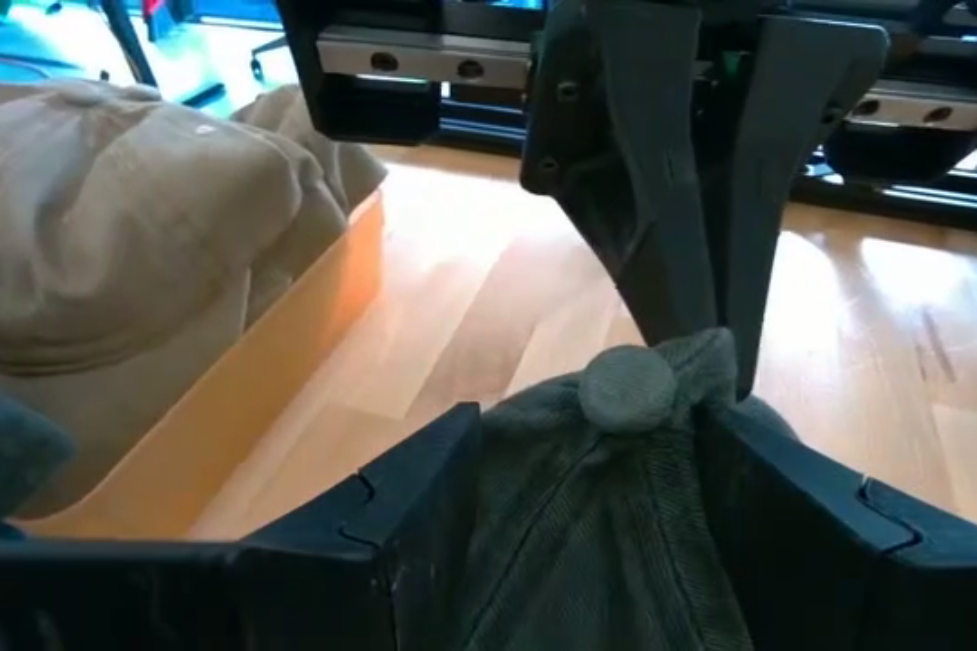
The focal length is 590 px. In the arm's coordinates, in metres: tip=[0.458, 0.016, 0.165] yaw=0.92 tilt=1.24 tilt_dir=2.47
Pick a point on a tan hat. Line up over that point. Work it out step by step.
Tan hat: at (123, 201)
Where the gripper would land: (575, 432)
Gap right in the picture ≈ -0.172 m
Gap up in the picture ≈ 0.145 m
Picture right, in the arm's axes = (cos(yaw), sin(yaw)) = (cos(0.92), sin(0.92)) = (0.606, 0.796)
Picture up, in the arm's axes = (-sin(yaw), cos(yaw)) = (-0.796, 0.606)
Move = gap right * picture right + gap up * picture up = -0.172 * (0.606, 0.796) + 0.145 * (-0.796, 0.606) = (-0.220, -0.049) m
Target = tip + move = (0.458, 0.016) + (-0.220, -0.049) = (0.238, -0.033) m
Length of the move = sqrt((-0.220)^2 + (-0.049)^2) = 0.225 m
Lined up to begin with (within 0.02 m)? 0.225 >= 0.02, so no
